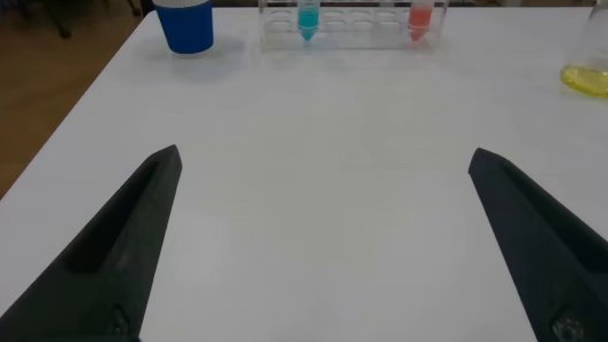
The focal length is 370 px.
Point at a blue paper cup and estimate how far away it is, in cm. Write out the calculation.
Position in the image: (184, 22)
Edge pixels: (158, 12), (212, 10)
Span in the image = sqrt((212 - 158)^2 + (12 - 10)^2) = 54 px
Real span ≈ 6.4 cm
Depth = focal length * real span / span in the image = 370 * 6.4 / 54 = 43.9 cm
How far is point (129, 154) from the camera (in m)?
0.34
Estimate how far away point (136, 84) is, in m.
0.43
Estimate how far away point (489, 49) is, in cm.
50.6
